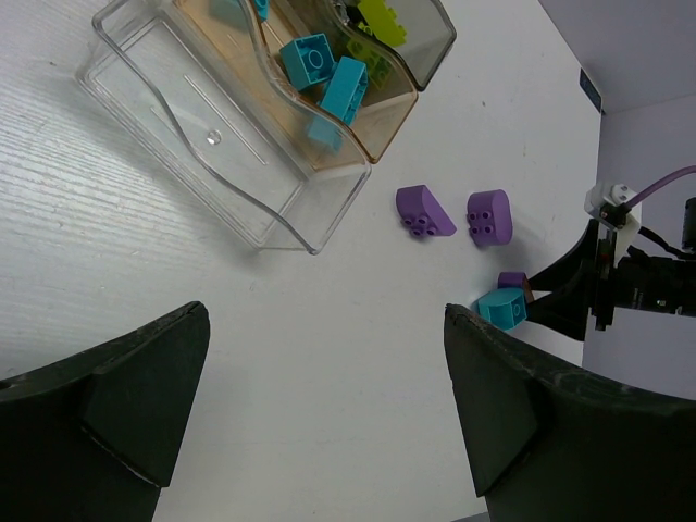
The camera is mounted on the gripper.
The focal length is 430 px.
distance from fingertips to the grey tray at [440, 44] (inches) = 12.1
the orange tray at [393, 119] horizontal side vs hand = right
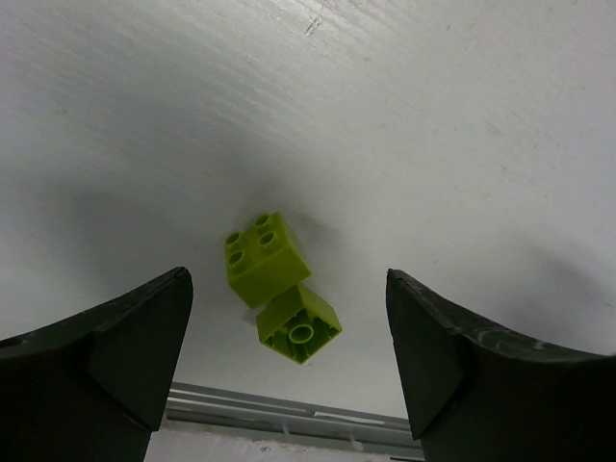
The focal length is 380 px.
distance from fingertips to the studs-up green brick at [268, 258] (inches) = 0.5
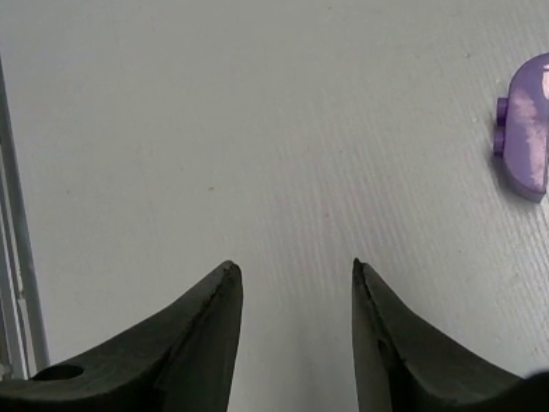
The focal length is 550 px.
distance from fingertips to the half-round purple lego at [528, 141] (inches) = 5.6
